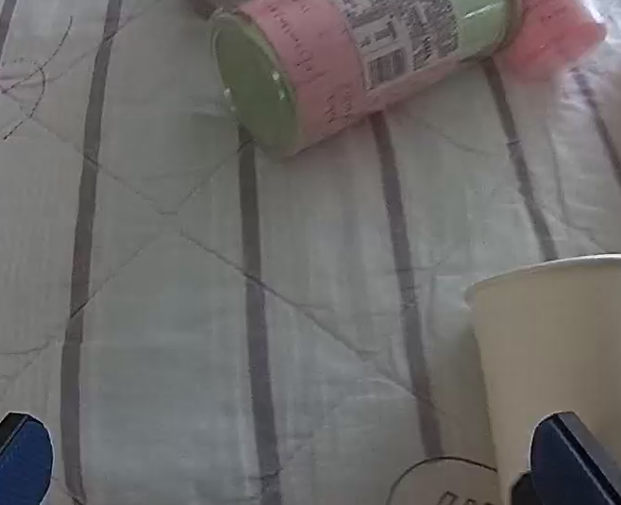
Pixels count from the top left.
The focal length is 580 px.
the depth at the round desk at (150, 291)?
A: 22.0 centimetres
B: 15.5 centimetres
A
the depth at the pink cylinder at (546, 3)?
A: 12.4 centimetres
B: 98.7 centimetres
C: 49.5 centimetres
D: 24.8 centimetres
D
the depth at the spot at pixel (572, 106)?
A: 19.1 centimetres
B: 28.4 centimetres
B
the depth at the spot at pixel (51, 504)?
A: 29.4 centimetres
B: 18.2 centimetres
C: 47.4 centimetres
B
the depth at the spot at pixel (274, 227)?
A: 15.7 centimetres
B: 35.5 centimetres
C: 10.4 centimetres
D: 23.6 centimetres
D
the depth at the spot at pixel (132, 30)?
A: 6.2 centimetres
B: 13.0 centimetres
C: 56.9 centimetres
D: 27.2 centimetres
D
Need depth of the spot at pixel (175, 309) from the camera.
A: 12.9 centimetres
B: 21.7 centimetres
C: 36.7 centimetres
B
